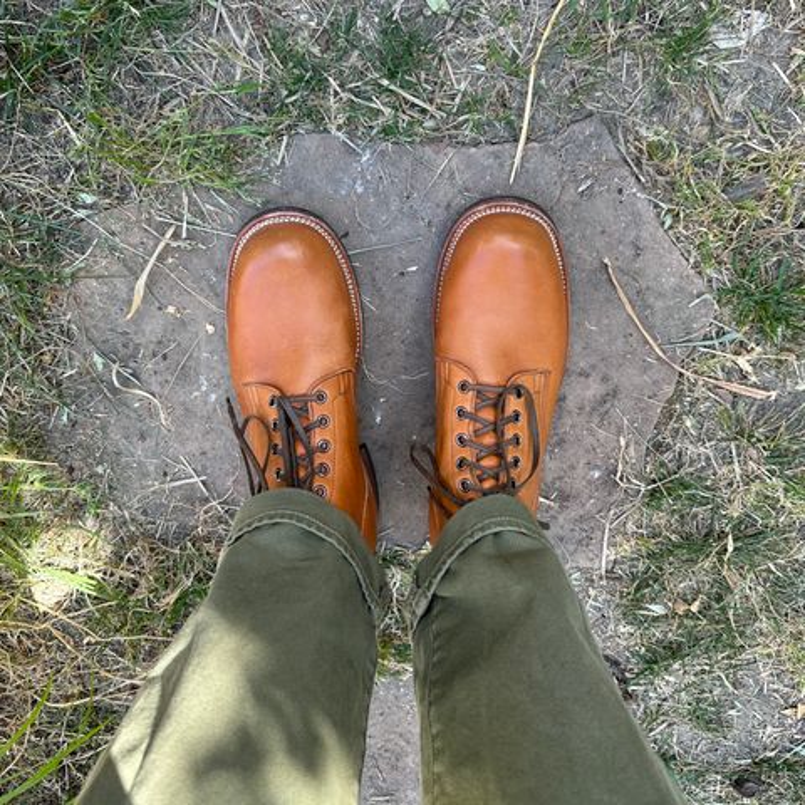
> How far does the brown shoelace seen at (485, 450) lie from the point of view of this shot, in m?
About 0.977 meters
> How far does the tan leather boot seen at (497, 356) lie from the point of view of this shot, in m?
About 0.990 meters
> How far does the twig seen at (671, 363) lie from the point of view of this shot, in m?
About 1.002 meters
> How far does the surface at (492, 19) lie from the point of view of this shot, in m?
About 0.953 meters
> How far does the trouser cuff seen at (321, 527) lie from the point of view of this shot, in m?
About 0.865 meters
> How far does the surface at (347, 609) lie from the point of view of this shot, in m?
About 0.843 meters
